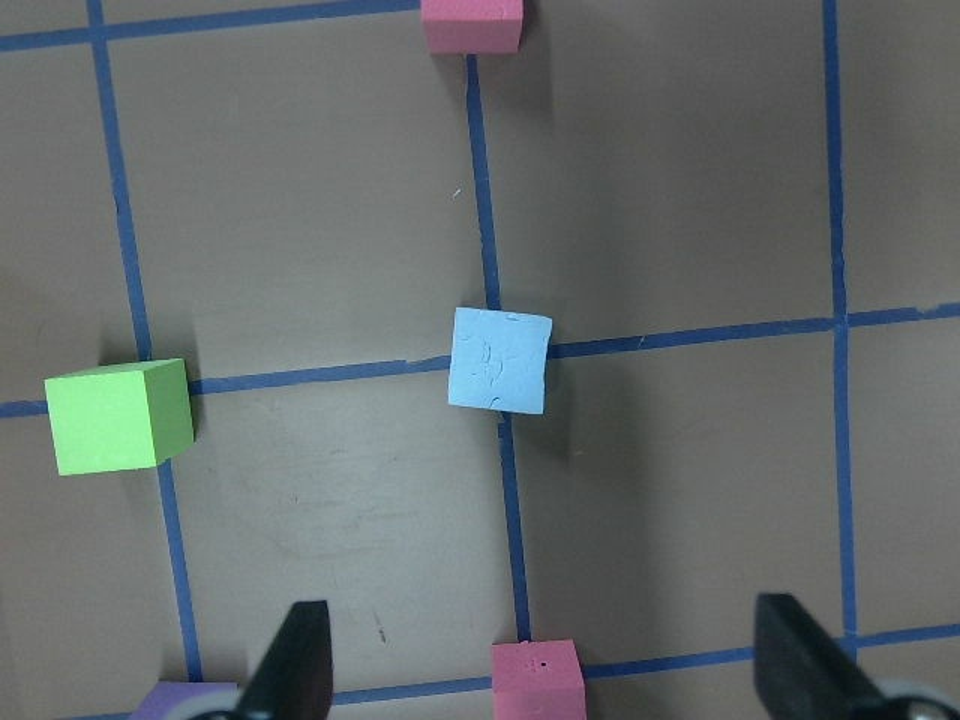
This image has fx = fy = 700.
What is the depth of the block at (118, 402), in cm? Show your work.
Real size: about 6.2 cm
Opposite edges: (114, 367), (126, 468)
Apparent size = sqrt((126 - 114)^2 + (468 - 367)^2) = 102 px
Depth = focal length * real size / apparent size = 700 * 6.2 / 102 = 42.5 cm
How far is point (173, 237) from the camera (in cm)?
46.7
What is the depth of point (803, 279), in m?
0.48
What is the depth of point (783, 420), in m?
0.49
